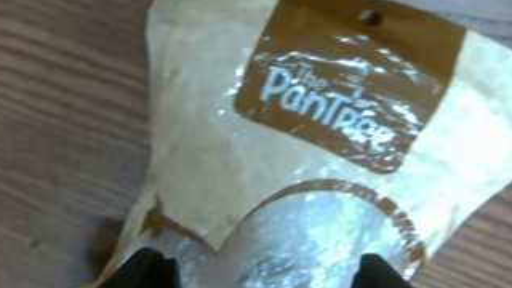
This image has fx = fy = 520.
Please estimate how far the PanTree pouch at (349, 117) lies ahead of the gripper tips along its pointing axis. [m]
The fingertips would draw even with the PanTree pouch at (349, 117) after a forward move of 0.098 m.

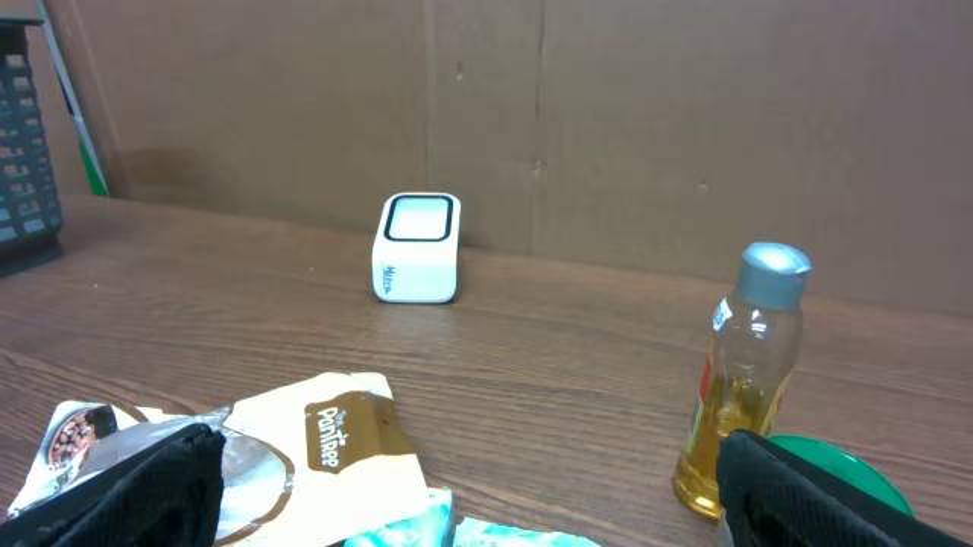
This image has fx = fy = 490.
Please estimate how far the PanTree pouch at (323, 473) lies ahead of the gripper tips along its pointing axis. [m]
The fingertips would draw even with the PanTree pouch at (323, 473) after a forward move of 0.140 m.

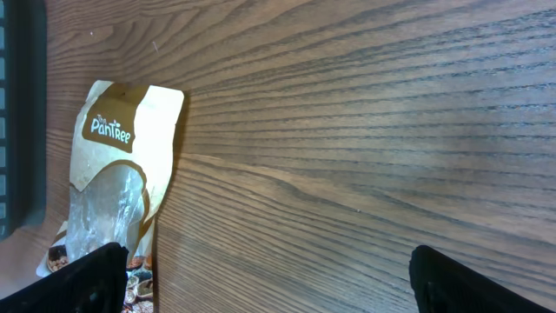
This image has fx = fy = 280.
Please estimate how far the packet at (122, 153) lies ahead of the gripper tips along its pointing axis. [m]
The fingertips would draw even with the packet at (122, 153) after a forward move of 0.164 m.

